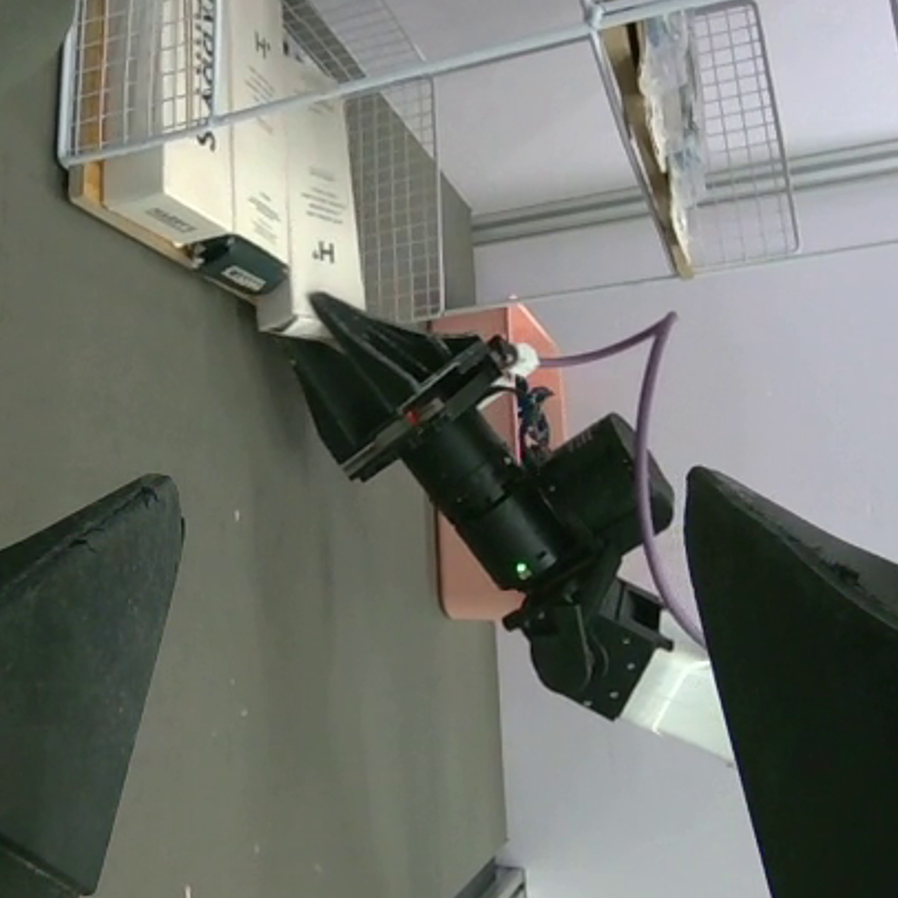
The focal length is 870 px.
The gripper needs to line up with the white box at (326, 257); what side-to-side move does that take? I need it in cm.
From here, 6.2cm left.
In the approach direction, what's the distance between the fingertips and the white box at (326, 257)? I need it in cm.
That'd be 30.9cm.
